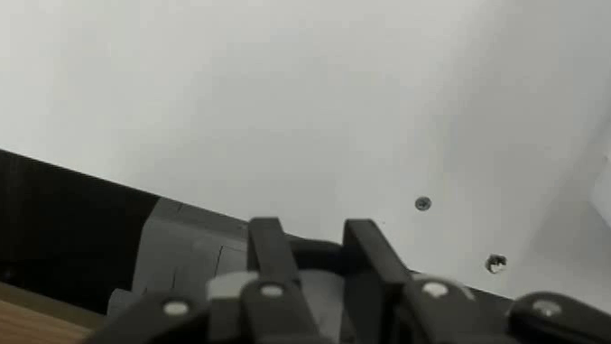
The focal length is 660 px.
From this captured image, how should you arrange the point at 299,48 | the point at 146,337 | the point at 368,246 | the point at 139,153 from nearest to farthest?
1. the point at 146,337
2. the point at 368,246
3. the point at 299,48
4. the point at 139,153

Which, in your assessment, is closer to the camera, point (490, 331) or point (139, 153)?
point (490, 331)

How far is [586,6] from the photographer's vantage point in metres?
0.305

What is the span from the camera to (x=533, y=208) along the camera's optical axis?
34.0 cm

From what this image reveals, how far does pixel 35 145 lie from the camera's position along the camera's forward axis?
0.345m

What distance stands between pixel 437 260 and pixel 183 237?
0.730 meters

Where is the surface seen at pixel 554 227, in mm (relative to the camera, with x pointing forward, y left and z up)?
(343, -119, -27)

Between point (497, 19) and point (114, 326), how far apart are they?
0.811 ft

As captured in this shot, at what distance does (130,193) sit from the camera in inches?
46.97

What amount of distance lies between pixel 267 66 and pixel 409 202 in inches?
3.87

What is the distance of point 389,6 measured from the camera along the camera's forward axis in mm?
308

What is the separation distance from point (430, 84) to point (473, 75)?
18mm

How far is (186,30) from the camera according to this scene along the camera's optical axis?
0.316 meters

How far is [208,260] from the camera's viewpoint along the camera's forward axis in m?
1.045

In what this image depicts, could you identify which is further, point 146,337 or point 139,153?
point 139,153

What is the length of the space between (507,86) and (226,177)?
139mm

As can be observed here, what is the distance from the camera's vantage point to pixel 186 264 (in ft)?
3.438

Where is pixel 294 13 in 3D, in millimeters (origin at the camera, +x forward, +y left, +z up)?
(311, 6, 72)

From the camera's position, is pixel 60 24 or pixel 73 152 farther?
pixel 73 152

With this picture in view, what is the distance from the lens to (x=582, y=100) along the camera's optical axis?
12.60 inches

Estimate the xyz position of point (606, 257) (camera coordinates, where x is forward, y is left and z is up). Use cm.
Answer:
(34.7, -14.4, -4.2)

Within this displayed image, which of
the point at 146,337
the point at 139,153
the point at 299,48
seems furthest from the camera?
the point at 139,153
